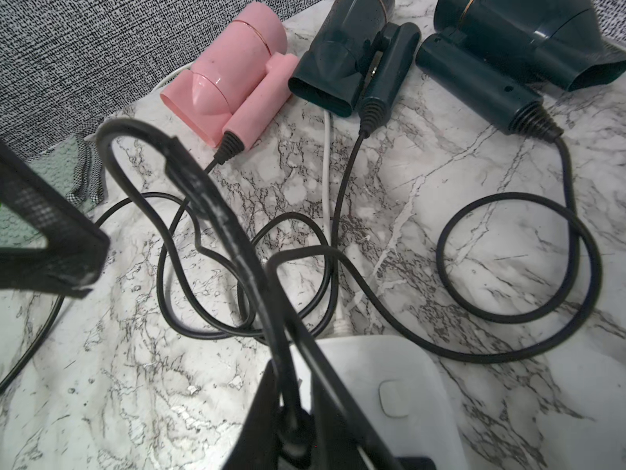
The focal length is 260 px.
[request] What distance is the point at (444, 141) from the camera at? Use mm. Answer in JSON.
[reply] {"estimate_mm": 248}
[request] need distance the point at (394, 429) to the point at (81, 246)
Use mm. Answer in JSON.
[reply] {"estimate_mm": 151}
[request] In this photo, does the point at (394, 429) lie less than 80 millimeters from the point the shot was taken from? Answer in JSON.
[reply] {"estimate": false}
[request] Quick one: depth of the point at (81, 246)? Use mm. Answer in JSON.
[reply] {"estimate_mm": 67}
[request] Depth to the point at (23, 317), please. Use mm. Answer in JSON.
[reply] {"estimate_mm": 235}
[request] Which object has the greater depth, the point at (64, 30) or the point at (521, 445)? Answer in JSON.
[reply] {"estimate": "point at (64, 30)"}
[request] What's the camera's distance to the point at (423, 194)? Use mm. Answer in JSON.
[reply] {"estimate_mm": 228}
